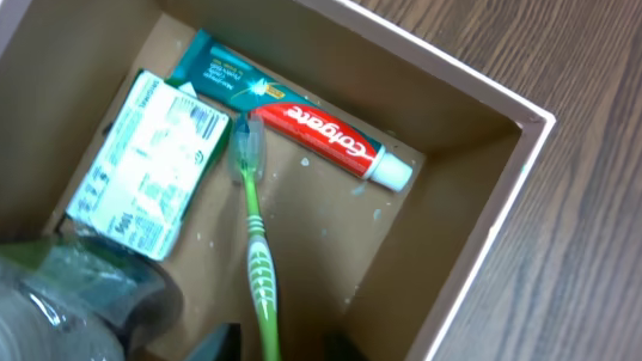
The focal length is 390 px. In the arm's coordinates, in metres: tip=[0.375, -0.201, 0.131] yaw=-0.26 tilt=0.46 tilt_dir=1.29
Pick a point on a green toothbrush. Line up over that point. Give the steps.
Green toothbrush: at (248, 138)
Going straight down, the gripper lands at: (276, 264)
Gap right in the image ≈ -0.016 m
Gap up in the image ≈ 0.071 m
Image right, in the arm's axes = (cos(yaw), sin(yaw)) = (cos(-0.26), sin(-0.26)) = (0.966, -0.257)
Image up, in the arm's axes = (-sin(yaw), cos(yaw)) = (0.257, 0.966)
Move = gap right × image right + gap up × image up = -0.016 × (0.966, -0.257) + 0.071 × (0.257, 0.966) = (0.003, 0.073) m
Goal = tip + move = (0.375, -0.201) + (0.003, 0.073) = (0.378, -0.128) m
Length of the move = √(0.003² + 0.073²) = 0.073 m
Already lined up (within 0.02 m)? 0.073 ≥ 0.02, so no
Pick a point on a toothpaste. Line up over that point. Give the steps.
Toothpaste: at (224, 77)
Going straight down, the gripper lands at: (276, 264)
Gap right in the image ≈ -0.030 m
Gap up in the image ≈ 0.107 m
Image right, in the arm's axes = (cos(yaw), sin(yaw)) = (cos(-0.26), sin(-0.26)) = (0.966, -0.257)
Image up, in the arm's axes = (-sin(yaw), cos(yaw)) = (0.257, 0.966)
Move = gap right × image right + gap up × image up = -0.030 × (0.966, -0.257) + 0.107 × (0.257, 0.966) = (-0.001, 0.111) m
Goal = tip + move = (0.375, -0.201) + (-0.001, 0.111) = (0.374, -0.090) m
Length of the move = √((-0.001)² + 0.111²) = 0.111 m
Already lined up (within 0.02 m)? 0.111 ≥ 0.02, so no
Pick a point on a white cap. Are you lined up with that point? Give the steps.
White cap: at (391, 173)
Going straight down, the gripper lands at: (276, 264)
Gap right in the image ≈ 0.064 m
Gap up in the image ≈ 0.053 m
Image right, in the arm's axes = (cos(yaw), sin(yaw)) = (cos(-0.26), sin(-0.26)) = (0.966, -0.257)
Image up, in the arm's axes = (-sin(yaw), cos(yaw)) = (0.257, 0.966)
Move = gap right × image right + gap up × image up = 0.064 × (0.966, -0.257) + 0.053 × (0.257, 0.966) = (0.075, 0.035) m
Goal = tip + move = (0.375, -0.201) + (0.075, 0.035) = (0.450, -0.166) m
Length of the move = √(0.075² + 0.035²) = 0.083 m
Lined up (within 0.02 m)? 0.083 ≥ 0.02, so no
